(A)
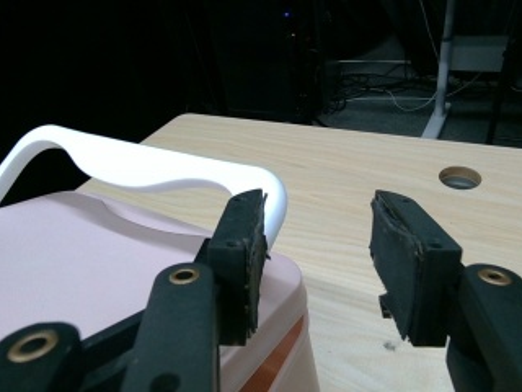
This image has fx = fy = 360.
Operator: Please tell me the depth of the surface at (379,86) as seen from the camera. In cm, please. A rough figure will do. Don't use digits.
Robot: Two hundred two centimetres.
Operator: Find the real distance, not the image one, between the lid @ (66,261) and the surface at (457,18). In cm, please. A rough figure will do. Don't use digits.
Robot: One hundred seventy-five centimetres.
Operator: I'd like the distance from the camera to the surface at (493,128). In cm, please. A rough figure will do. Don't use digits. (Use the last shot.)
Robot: One hundred thirteen centimetres.
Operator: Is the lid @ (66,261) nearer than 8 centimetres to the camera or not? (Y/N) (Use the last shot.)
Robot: N.
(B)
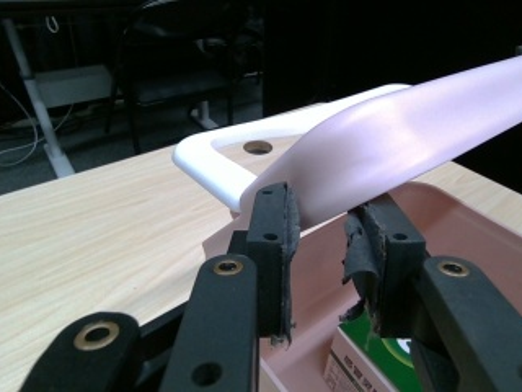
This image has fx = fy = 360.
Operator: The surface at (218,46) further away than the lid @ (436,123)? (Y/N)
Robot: Y.
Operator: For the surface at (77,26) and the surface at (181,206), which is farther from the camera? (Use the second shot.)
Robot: The surface at (77,26).
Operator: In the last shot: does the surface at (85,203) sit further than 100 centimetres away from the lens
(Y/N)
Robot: N.
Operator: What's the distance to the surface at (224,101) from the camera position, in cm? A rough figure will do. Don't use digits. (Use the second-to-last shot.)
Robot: One hundred eighty centimetres.
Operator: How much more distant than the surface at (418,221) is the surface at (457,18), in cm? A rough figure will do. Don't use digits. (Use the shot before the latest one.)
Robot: One hundred thirty-five centimetres.
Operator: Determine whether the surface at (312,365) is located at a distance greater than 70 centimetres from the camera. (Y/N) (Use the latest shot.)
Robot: N.
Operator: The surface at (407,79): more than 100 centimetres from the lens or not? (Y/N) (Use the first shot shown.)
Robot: Y.
